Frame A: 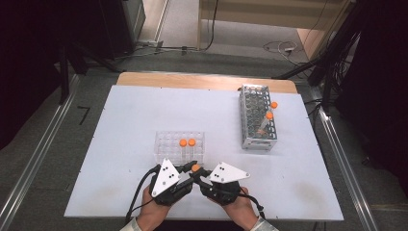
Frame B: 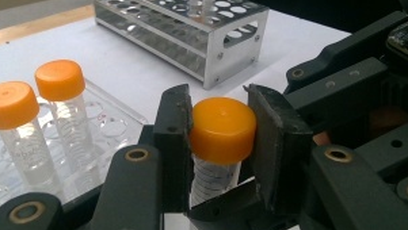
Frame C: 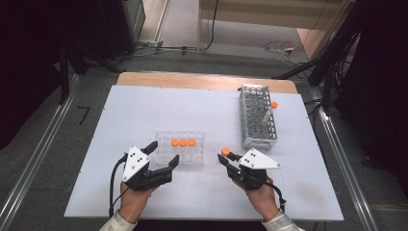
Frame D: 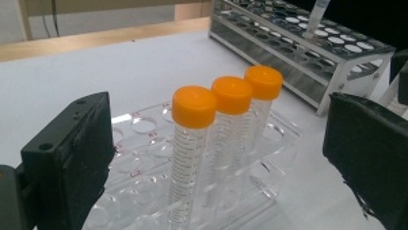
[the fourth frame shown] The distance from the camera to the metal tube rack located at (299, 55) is 36 cm.
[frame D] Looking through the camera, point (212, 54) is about 45 cm away.
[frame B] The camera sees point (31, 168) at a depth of 14 cm.
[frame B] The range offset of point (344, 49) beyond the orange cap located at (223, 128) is 4 cm.
